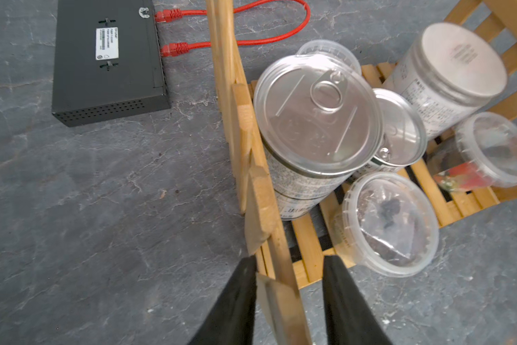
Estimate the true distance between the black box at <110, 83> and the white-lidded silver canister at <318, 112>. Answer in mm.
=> 230
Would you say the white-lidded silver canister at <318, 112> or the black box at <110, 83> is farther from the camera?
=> black box
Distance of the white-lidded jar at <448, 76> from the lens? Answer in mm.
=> 193
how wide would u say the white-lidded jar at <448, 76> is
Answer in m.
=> 0.091
